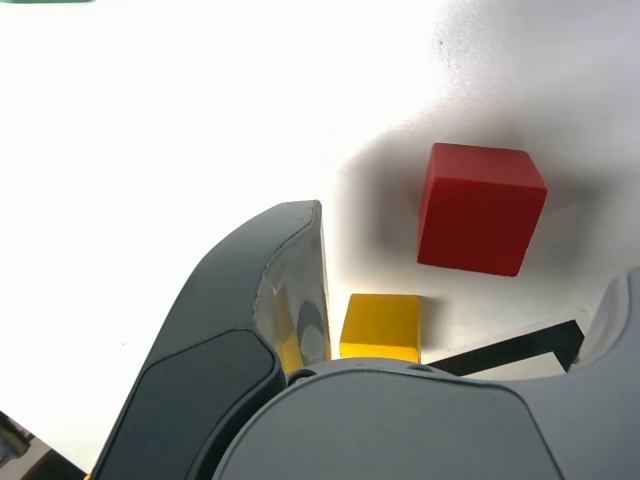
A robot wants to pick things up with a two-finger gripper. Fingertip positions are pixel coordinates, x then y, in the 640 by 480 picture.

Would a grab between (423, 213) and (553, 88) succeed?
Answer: No

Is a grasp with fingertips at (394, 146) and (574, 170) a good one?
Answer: Yes

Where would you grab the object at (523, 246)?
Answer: [[458, 272], [474, 95]]

